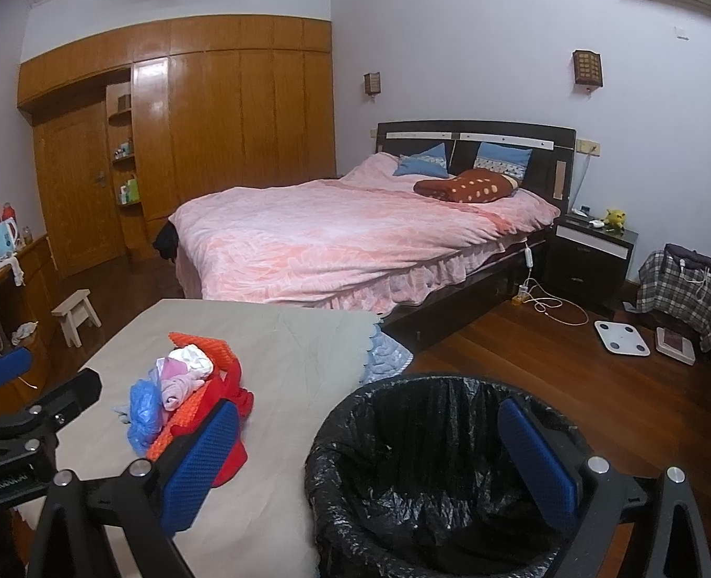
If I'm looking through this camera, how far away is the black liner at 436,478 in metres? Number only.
0.42
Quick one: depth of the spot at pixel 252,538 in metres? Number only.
0.24
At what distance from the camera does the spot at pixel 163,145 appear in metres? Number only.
2.52
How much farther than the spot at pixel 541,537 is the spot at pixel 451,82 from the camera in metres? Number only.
1.92
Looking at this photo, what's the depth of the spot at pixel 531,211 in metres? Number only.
1.60
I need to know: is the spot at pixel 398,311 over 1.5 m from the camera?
Nope
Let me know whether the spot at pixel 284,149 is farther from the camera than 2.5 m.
Yep
